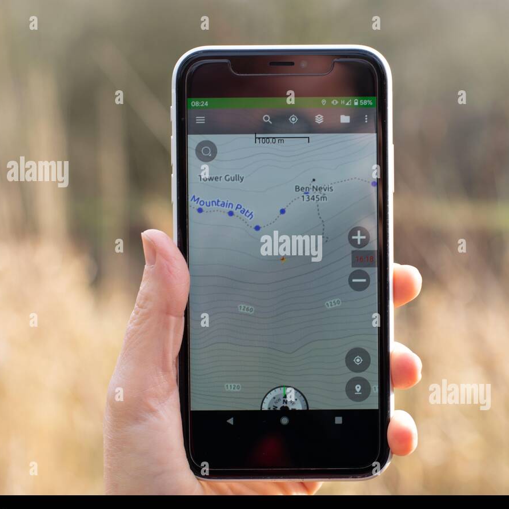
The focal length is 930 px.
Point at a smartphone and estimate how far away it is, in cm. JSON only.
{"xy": [284, 259], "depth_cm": 32.2}
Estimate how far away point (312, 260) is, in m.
0.323
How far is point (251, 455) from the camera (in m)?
0.319
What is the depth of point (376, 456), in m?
0.320
